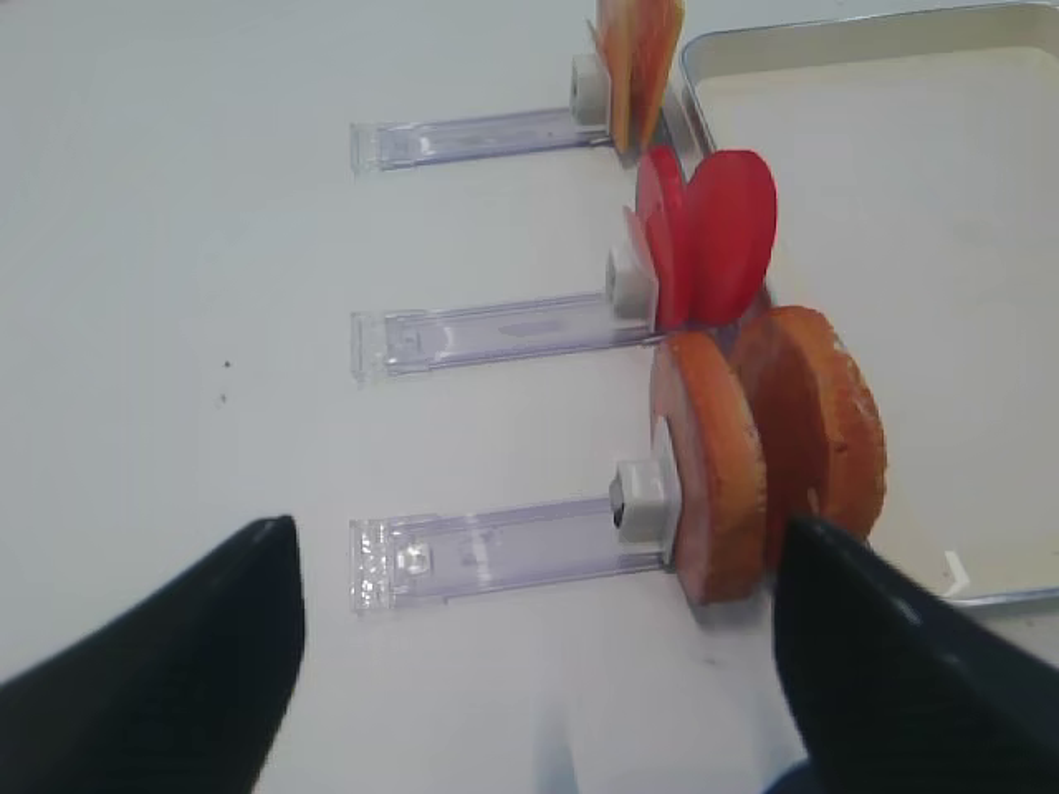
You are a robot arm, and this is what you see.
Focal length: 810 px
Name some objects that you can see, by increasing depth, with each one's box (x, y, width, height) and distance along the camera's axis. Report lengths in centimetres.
1. orange round disc: [650, 332, 116, 272]; 24.7 cm
2. orange round disc: [731, 306, 156, 263]; 26.0 cm
3. clear plastic rail: [351, 498, 313, 116]; 33.1 cm
4. red round disc: [635, 146, 58, 185]; 34.3 cm
5. red round disc: [687, 151, 91, 175]; 35.2 cm
6. clear plastic rail: [352, 293, 307, 91]; 39.8 cm
7. white tray: [682, 3, 377, 602]; 45.7 cm
8. clear plastic rail: [351, 108, 260, 67]; 48.6 cm

